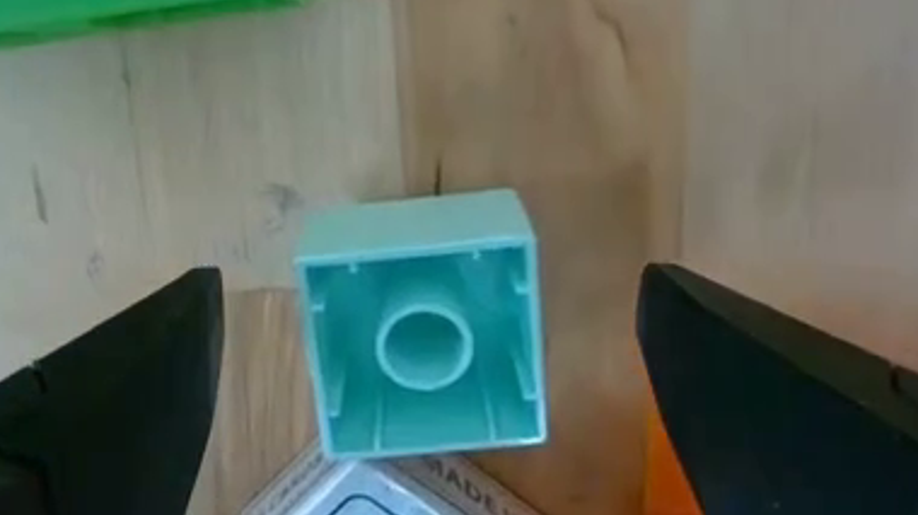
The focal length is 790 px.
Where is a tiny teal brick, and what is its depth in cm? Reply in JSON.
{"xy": [419, 274], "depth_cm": 10.6}
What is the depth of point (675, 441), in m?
0.096
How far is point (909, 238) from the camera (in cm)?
12.3
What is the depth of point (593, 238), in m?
0.125
